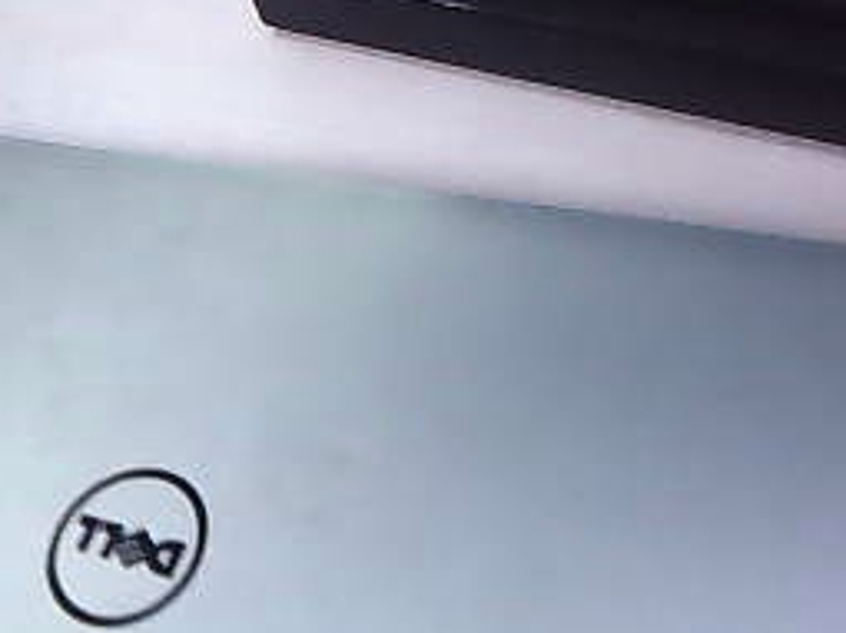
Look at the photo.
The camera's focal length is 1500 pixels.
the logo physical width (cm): 4.2
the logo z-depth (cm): 37.1
